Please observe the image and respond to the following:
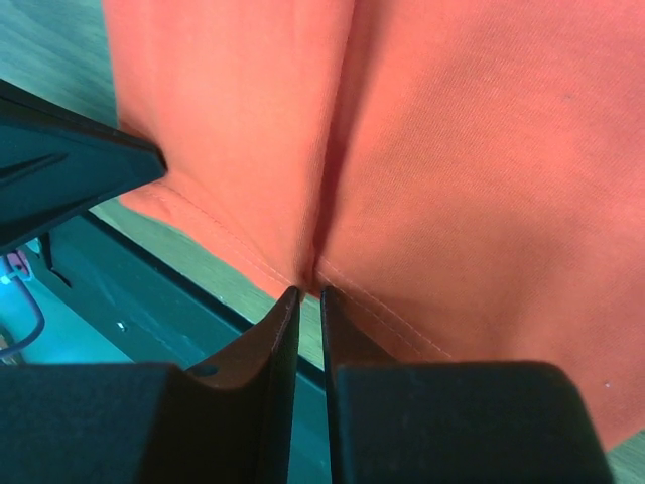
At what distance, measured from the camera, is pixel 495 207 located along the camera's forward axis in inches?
4.02

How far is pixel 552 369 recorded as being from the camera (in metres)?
0.034

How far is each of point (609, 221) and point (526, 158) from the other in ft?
0.076

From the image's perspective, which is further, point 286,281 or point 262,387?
point 286,281

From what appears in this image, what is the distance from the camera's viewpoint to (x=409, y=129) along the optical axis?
10.2 cm

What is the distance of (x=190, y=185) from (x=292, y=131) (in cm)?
6.7

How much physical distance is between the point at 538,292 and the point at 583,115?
0.045m

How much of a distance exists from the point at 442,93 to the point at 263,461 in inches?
3.50

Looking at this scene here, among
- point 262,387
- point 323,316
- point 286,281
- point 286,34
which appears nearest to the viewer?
point 262,387

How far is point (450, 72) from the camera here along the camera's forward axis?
91mm

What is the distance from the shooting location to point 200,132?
0.476 feet

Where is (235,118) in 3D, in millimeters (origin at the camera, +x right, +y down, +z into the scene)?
(-30, -42, 132)

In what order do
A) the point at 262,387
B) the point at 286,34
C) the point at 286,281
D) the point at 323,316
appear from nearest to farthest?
the point at 262,387 < the point at 286,34 < the point at 323,316 < the point at 286,281

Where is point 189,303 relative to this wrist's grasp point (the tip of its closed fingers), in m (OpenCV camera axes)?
(-0.072, 0.014, 0.078)

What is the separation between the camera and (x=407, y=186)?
0.365 ft

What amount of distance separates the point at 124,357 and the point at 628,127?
364mm

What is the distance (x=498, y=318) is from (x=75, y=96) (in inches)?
8.22

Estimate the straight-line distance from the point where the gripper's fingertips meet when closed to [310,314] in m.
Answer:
0.024

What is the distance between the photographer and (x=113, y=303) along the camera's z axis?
289 mm

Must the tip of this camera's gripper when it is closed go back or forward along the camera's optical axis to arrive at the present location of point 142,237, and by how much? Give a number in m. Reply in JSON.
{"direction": "forward", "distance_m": 0.072}

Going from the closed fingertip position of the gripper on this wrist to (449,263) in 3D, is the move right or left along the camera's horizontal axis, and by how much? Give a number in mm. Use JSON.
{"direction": "right", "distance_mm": 43}

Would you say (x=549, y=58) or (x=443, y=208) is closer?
(x=549, y=58)

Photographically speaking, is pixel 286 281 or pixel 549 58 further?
pixel 286 281

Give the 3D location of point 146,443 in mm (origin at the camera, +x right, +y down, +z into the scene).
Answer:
(-16, 18, 35)

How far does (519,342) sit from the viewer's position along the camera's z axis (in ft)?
0.370

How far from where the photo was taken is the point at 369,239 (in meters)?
0.127

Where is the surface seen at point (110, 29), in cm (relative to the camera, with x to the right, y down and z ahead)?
(-8.0, -8.0, 14.6)
